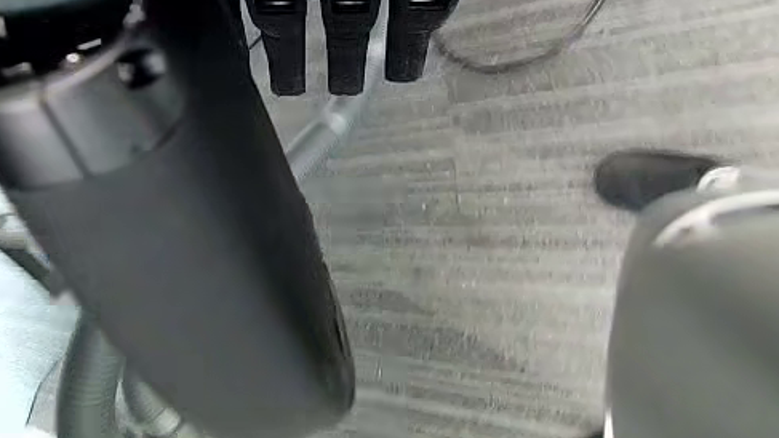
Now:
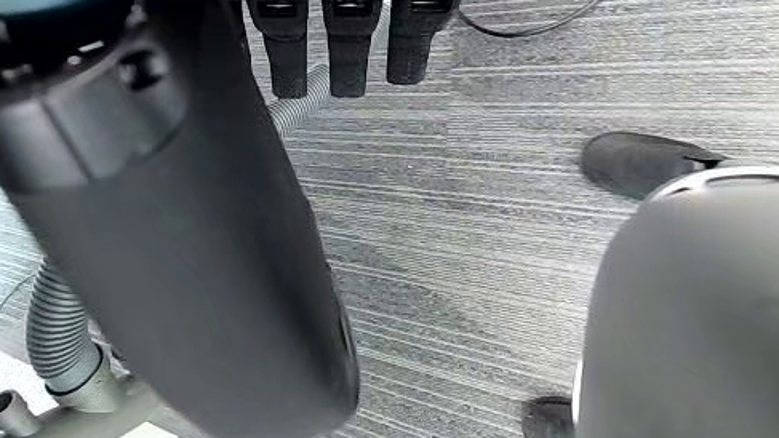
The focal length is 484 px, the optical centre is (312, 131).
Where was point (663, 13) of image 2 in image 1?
[649, 31]
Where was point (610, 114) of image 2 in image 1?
[616, 133]
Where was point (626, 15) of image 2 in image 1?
[613, 36]
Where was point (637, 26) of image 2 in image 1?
[626, 45]
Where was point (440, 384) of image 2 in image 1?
[488, 430]
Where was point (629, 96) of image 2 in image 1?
[632, 114]
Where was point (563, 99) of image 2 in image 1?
[566, 124]
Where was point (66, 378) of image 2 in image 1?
out of view
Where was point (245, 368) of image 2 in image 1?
on the gripper
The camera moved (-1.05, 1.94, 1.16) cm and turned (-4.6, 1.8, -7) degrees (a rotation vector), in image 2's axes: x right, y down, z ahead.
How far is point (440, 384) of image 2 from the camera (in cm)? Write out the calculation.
Match in image 1: (488, 430)
Lens distortion: small
Without the rotation = (488, 430) rotated by (4.6, -1.8, 7) degrees = (430, 393)
Shift in x = 430 - 440 = -10 px
Pixels from centre = 430 - 312 = 118 px
Depth = (focal length · move right - pixels from centre · move ahead) / shift = (484 · (-1.05) - 118 · 1.16) / (-10) = (-508.2 - 136.88) / (-10) = -645.08 / (-10) = 64.5 cm
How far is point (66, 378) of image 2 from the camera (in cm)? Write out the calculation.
Match in image 1: out of view, so can't triangulate
Estimated depth ≈ 41.5 cm
